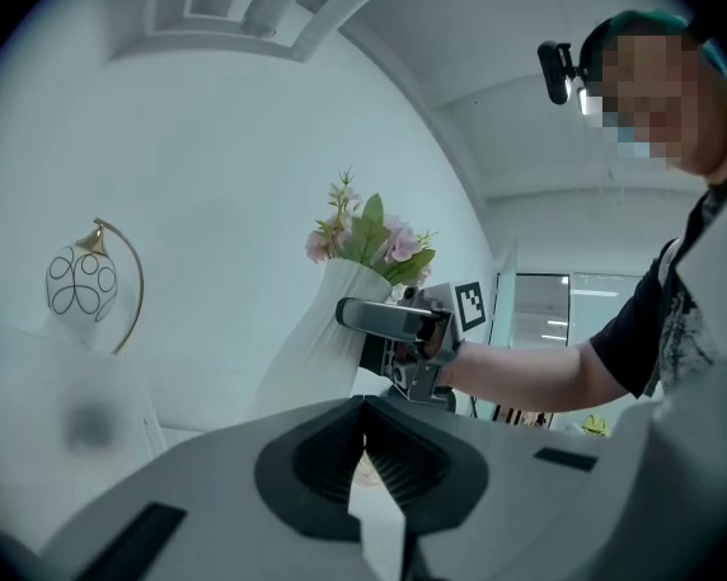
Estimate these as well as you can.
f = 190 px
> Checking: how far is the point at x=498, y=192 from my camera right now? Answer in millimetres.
about 2135 mm
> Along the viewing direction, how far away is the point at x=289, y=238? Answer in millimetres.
about 493 mm
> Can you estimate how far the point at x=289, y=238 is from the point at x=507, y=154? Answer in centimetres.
about 257.8 cm
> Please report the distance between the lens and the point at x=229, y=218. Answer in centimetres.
about 38.7 cm
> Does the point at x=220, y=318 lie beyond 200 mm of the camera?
yes
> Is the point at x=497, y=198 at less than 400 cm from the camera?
yes
